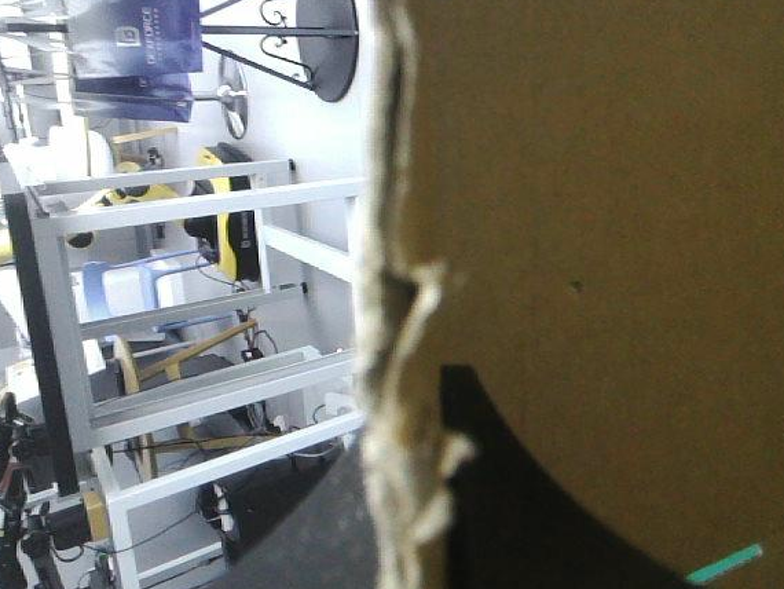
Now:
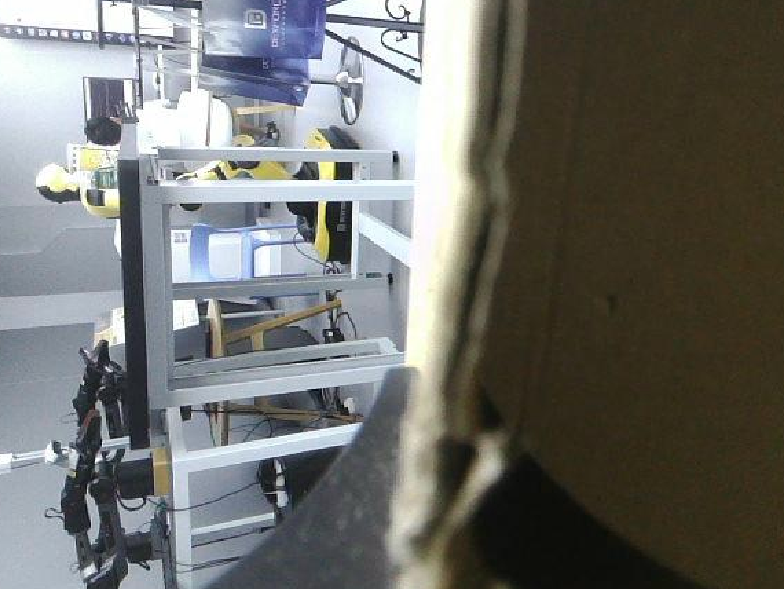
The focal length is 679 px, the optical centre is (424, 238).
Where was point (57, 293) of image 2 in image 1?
out of view
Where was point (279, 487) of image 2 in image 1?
[223, 511]
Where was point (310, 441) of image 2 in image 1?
[247, 457]
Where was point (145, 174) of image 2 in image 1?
[32, 207]
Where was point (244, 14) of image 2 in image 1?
[114, 32]
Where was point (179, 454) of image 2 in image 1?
[113, 494]
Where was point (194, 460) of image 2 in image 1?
[130, 496]
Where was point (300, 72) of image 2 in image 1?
[181, 87]
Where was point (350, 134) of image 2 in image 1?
[240, 148]
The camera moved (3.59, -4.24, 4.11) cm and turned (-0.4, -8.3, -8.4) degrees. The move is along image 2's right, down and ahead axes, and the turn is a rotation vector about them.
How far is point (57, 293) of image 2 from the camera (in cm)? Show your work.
Same point in image 1: out of view, so can't triangulate
Depth ~ 458.2 cm
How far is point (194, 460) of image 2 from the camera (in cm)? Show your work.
Same point in image 1: (130, 496)
Lens distortion: small
With the camera's turn undone = (130, 496) rotated by (0.4, 8.3, 8.4) degrees = (209, 441)
Shift in y = 441 - 460 = -19 px
Pixels from centre = 441 - 238 = 203 px
Depth = (focal length * move down - pixels from centre * move ahead) / shift = (679 * (-4.24) - 203 * 4.11) / (-19) = (-2878.96 - 834.33) / (-19) = -3713.29 / (-19) = 195.4 cm
